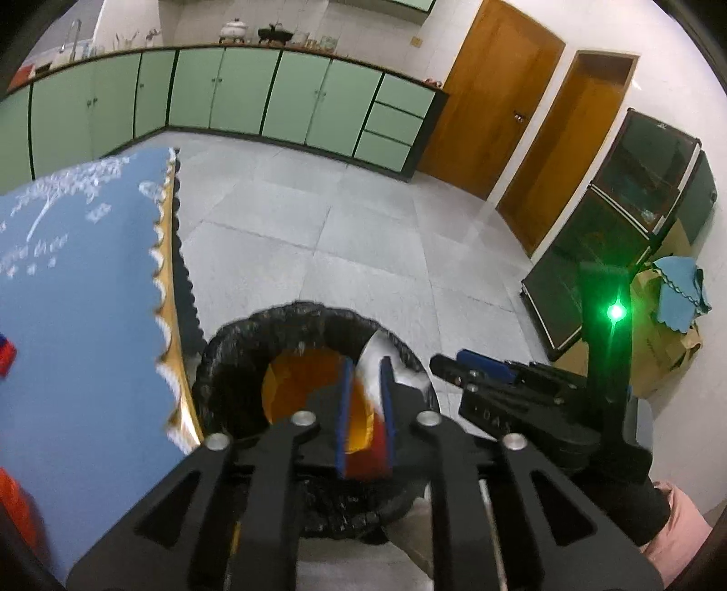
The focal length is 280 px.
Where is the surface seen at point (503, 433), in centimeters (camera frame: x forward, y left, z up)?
(11.4, -6.8, -6.7)

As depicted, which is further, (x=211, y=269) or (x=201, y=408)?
(x=211, y=269)

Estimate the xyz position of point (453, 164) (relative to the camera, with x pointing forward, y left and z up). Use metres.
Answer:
(2.375, -0.842, 1.282)

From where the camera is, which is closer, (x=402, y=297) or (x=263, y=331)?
(x=263, y=331)

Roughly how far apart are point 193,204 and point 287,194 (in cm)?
48.2

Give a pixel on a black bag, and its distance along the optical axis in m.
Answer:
(226, 354), 0.337 m

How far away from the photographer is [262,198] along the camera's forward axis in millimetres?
1216

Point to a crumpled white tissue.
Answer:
(374,352)

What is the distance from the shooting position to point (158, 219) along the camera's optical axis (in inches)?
7.26

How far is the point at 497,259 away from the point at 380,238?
82.0 centimetres

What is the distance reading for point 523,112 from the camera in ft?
6.223

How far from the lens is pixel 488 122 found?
203.7cm

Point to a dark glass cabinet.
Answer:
(591,255)

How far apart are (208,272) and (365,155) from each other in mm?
1528

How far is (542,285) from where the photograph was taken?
122.3 centimetres

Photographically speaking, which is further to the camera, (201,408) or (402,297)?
(402,297)

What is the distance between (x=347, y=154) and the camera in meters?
1.869

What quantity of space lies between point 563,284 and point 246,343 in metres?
1.333

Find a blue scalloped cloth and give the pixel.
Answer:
(81, 273)

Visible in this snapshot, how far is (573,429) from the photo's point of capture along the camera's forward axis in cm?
9.0

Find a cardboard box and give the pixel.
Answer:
[668,344]

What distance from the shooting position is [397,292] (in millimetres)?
1044
